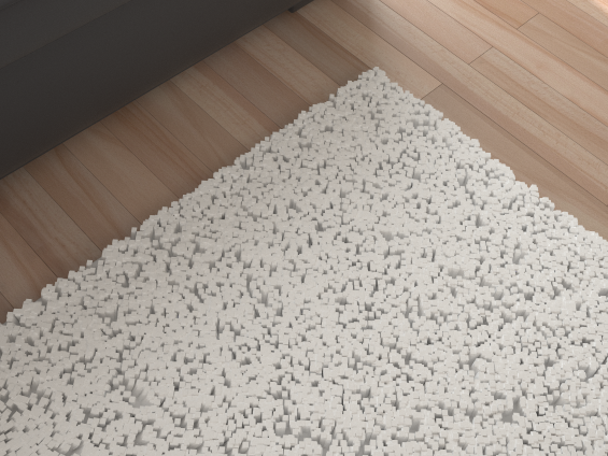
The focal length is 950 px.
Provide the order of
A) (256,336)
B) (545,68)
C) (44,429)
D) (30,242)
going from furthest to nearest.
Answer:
(545,68) > (30,242) > (256,336) > (44,429)

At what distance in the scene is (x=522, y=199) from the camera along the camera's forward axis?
1758mm

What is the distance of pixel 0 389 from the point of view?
151 centimetres

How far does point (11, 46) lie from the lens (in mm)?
1425

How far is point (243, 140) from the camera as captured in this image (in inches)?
72.5

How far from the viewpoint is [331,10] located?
2.06 m

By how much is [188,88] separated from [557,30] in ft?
2.75

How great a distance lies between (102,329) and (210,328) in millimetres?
172

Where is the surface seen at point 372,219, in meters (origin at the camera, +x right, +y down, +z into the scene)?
(0.12, -0.02, 1.72)

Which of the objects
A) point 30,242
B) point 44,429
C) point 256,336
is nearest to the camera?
point 44,429

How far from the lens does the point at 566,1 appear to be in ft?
7.01

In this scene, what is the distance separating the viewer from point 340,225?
171 cm

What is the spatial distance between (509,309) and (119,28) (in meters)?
0.83

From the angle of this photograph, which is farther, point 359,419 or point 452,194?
point 452,194

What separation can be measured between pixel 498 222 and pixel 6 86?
885 mm

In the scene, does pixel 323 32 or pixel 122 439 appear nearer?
pixel 122 439

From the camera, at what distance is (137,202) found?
174 cm

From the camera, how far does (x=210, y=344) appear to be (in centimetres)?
156

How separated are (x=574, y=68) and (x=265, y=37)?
672 millimetres

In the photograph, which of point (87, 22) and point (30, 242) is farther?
point (30, 242)

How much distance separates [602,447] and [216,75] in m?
1.00

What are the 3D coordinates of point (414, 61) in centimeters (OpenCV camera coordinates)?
(24, -35, 199)

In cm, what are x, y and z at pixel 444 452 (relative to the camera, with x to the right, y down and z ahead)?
(21, 33, 148)
